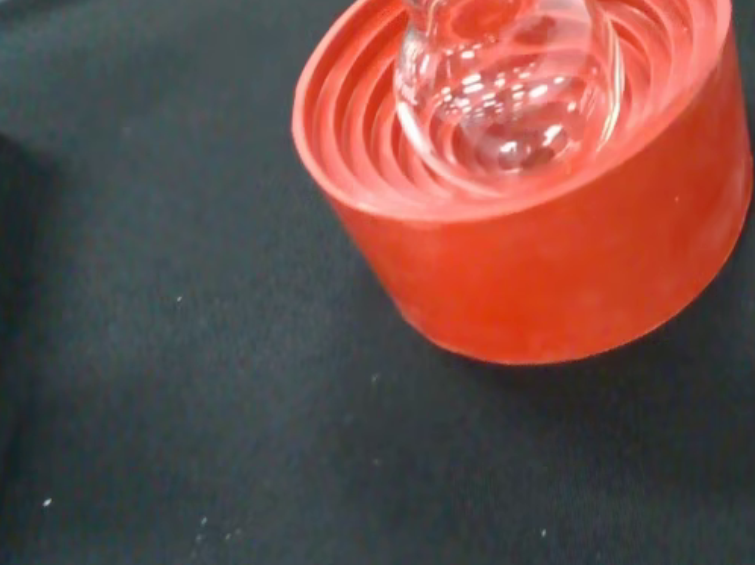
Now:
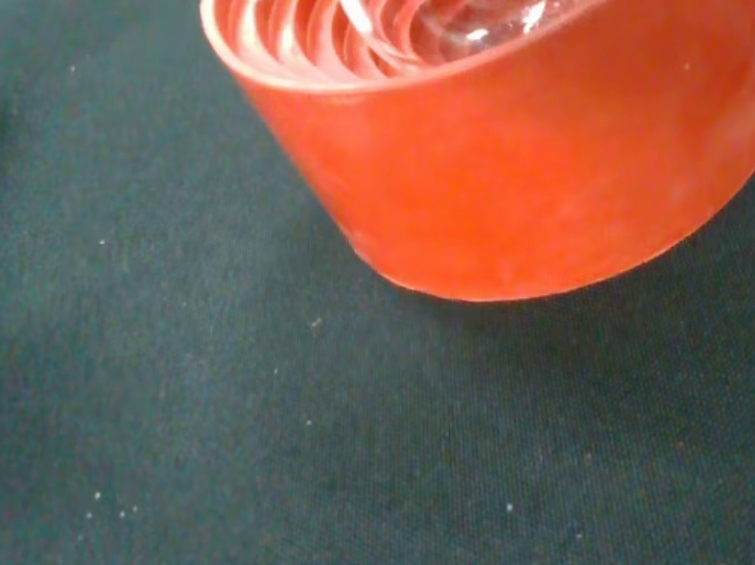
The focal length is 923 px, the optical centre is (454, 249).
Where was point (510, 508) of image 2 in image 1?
[544, 533]
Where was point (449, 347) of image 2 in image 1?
[487, 402]
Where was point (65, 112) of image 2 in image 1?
[127, 174]
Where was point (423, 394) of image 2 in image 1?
[469, 440]
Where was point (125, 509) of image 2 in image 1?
[229, 532]
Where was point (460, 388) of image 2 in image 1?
[498, 436]
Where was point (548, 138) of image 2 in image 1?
[573, 255]
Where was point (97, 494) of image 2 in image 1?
[204, 519]
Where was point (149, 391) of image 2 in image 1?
[237, 432]
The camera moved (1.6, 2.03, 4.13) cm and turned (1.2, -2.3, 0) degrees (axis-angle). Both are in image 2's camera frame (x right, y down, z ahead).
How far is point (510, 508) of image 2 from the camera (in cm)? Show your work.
Same point in image 1: (544, 533)
Lens distortion: small
Without the rotation = (544, 533) rotated by (-1.2, 2.3, 0) degrees = (582, 556)
Parallax in x = 582 - 510 = 72 px
Pixels from centre = 582 - 454 = 128 px
Depth = (focal length * move right - pixels from centre * move ahead) / parallax = (923 * 1.6 - 128 * 4.13) / 72 = (1476.8 - 528.64) / 72 = 948.16 / 72 = 13.2 cm
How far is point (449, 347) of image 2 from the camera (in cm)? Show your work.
Same point in image 1: (487, 402)
Lens distortion: small
Without the rotation = (487, 402) rotated by (-1.2, 2.3, 0) degrees = (524, 422)
Parallax in x = 524 - 449 = 75 px
Pixels from centre = 524 - 454 = 70 px
Depth = (focal length * move right - pixels from centre * move ahead) / parallax = (923 * 1.6 - 70 * 4.13) / 75 = (1476.8 - 289.1) / 75 = 1187.7 / 75 = 15.8 cm
